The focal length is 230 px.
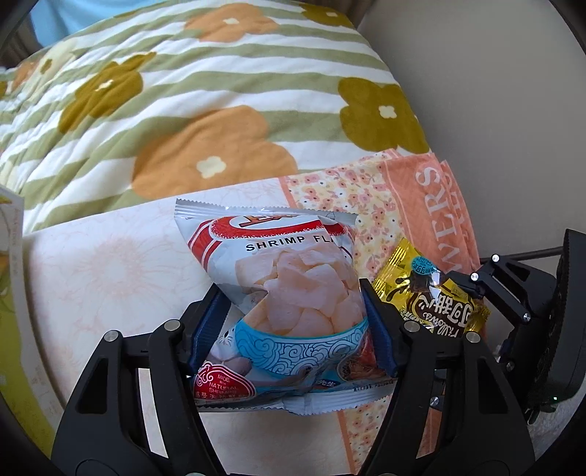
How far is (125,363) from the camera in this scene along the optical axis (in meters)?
0.055

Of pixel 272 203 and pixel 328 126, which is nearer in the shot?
pixel 272 203

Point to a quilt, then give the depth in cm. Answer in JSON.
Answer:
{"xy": [220, 92], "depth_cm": 42.6}

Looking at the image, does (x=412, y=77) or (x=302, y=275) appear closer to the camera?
(x=302, y=275)

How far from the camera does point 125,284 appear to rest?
13.6cm

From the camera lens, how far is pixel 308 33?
1.859ft

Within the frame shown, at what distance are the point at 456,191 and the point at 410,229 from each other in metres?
0.076

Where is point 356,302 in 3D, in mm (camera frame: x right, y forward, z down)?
(26, 88, 32)

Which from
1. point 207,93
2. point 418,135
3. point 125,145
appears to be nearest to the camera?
point 125,145

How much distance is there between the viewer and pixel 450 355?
0.197ft

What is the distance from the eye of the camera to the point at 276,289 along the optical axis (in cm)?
8.2

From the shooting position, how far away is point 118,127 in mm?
340

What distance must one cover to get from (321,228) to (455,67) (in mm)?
820

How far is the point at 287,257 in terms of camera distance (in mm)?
92

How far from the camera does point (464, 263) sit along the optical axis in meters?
0.179

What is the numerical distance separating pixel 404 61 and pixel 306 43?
43.2 centimetres

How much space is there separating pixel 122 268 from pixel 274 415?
0.176 meters

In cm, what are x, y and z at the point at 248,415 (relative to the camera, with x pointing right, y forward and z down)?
(-3.8, 14.0, 16.2)

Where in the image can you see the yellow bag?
(429, 293)
